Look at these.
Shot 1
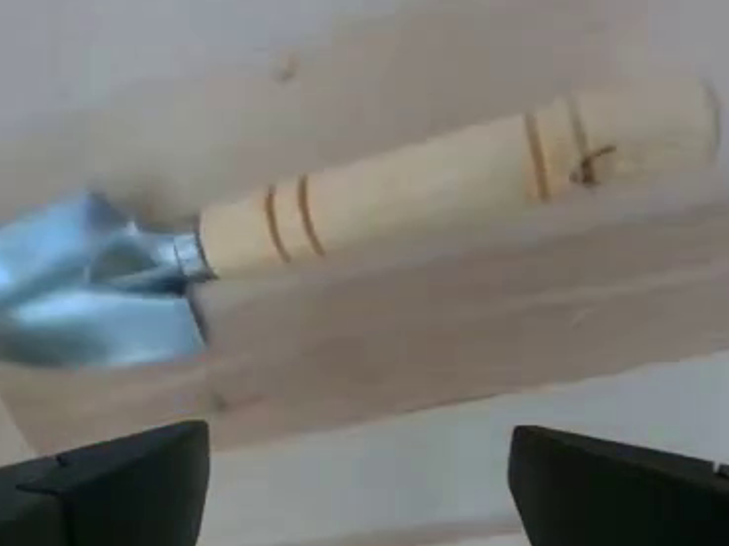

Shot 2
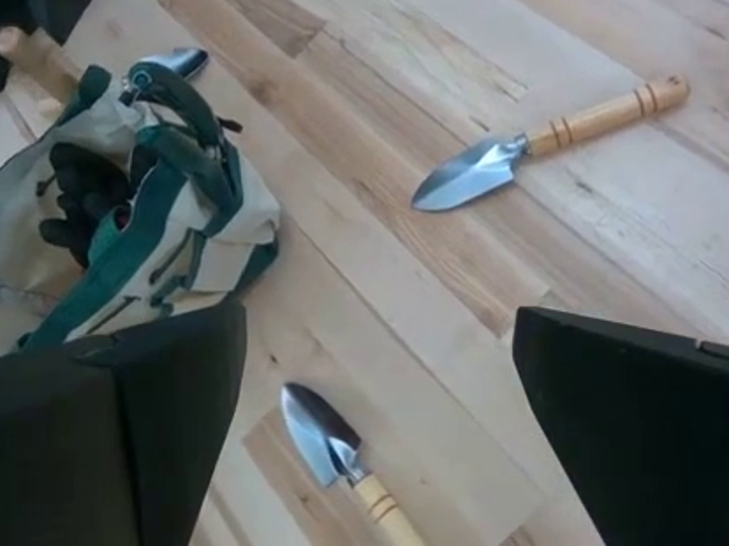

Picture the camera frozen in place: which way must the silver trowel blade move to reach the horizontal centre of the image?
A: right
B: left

B: left

